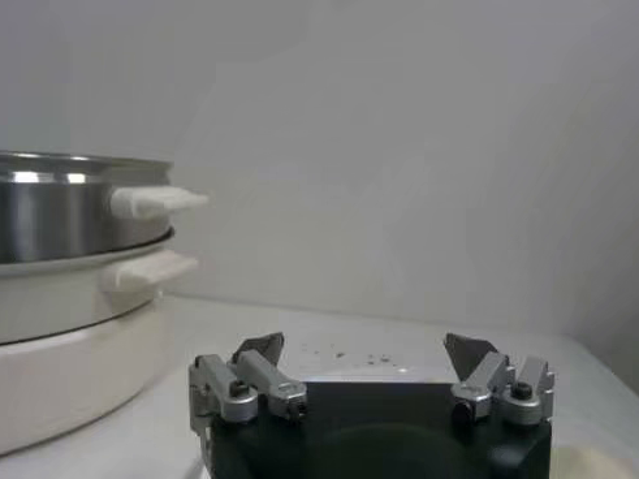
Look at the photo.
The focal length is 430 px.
Prompt: I want to know how far the spot at pixel x=466, y=415 is from the spot at pixel x=80, y=211. Answer in centimetres. Reply in plain English.
Response: Close to 29.4 cm.

Prompt: Guess how far the spot at pixel x=466, y=415 is from the lens. Answer in centimetres. Reply in plain English.
Response: Roughly 13.9 cm.

Prompt: Is the spot at pixel x=584, y=54 less than 100 cm out from the lens?
Response: yes

Prompt: How much is the distance from the spot at pixel x=16, y=337 to the spot at pixel x=584, y=54 (centimetres)? Reply in plain English.
Response: approx 68.7 cm

Prompt: camera to the spot at pixel x=309, y=195 distance pls
Answer in centimetres. Reply in plain English.
Response: Maybe 65.4 cm.

